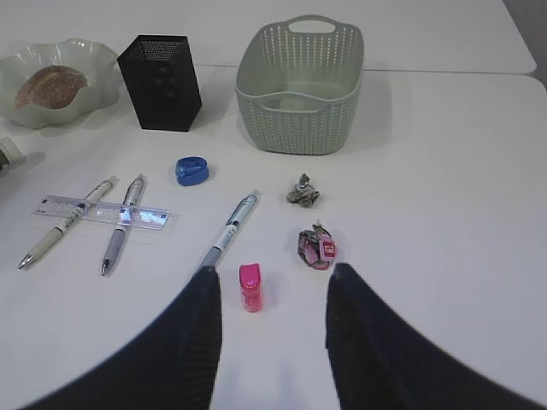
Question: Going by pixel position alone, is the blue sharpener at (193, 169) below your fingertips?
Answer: Nope.

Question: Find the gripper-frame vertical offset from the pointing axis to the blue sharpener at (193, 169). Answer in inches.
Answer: Down: 4.6 in.

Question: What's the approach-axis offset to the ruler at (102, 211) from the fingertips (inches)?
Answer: 13.2 in.

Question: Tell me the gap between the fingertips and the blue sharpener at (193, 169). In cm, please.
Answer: 40.4 cm.

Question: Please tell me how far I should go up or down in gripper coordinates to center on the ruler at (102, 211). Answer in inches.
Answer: Down: 6.0 in.

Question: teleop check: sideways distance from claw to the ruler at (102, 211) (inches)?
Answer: Left: 7.4 in.

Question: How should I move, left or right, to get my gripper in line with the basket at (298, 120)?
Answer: Right.

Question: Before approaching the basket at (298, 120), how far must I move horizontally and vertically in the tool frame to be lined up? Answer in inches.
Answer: Right: 1.6 in, down: 2.3 in.

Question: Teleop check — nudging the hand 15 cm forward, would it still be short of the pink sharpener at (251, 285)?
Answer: Yep.

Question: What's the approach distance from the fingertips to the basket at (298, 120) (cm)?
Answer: 38.4 cm.

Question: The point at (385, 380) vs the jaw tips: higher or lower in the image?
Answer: Lower.

